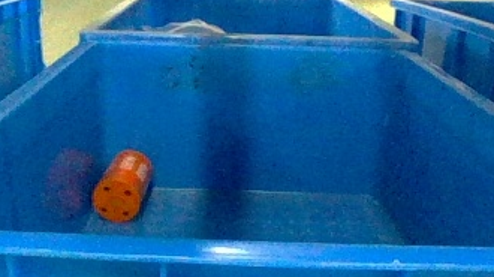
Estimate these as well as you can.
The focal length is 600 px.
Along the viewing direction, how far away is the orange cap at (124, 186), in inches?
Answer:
It's about 21.6 inches away.
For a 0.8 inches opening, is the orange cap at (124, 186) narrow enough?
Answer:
No
